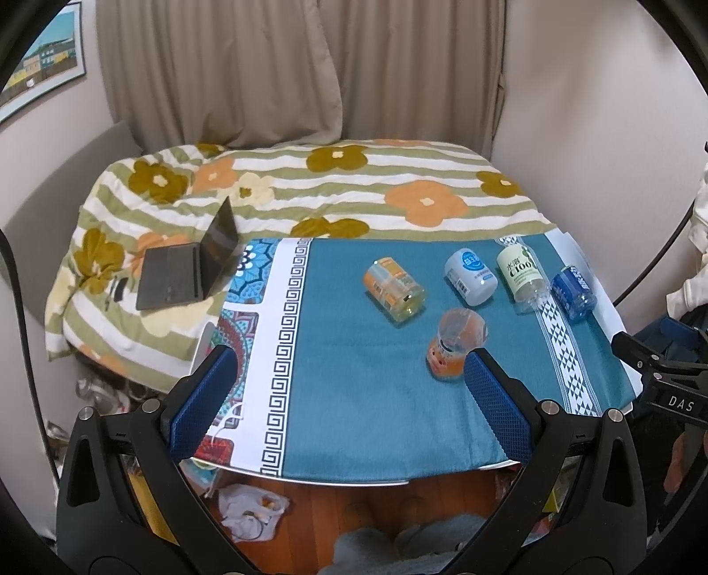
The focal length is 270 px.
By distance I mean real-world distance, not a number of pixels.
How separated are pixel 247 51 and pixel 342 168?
80.5 centimetres

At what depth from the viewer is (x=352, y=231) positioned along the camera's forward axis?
32.24 inches

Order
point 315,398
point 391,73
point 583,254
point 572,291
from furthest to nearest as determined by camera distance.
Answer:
point 391,73
point 583,254
point 572,291
point 315,398

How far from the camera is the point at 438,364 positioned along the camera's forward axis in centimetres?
30.5

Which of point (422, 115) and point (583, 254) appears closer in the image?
point (583, 254)

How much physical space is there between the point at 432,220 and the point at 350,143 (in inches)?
24.91

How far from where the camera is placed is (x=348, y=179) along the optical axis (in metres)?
1.01

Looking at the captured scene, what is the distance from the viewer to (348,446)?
27.2 centimetres

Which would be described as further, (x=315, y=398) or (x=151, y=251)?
(x=151, y=251)

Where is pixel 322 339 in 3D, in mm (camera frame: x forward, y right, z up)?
(374, -42, -97)

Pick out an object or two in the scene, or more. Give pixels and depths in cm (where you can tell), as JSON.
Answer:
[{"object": "open laptop", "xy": [190, 270], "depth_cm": 73.1}, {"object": "green-labelled cup", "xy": [522, 272], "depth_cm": 37.8}, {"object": "blue cup", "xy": [573, 292], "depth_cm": 35.2}, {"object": "orange cup", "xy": [454, 345], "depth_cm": 27.0}, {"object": "orange-labelled clear cup", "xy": [394, 290]}, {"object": "teal cloth", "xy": [354, 354], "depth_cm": 35.8}]

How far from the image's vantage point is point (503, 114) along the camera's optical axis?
1.15 m

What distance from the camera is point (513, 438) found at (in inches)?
2.49

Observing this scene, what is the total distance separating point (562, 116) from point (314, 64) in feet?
3.61

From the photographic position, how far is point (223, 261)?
70.6cm

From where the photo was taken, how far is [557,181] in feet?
2.88

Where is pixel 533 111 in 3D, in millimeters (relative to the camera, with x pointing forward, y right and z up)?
(905, 852, 749)

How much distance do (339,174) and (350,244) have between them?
62.5 centimetres
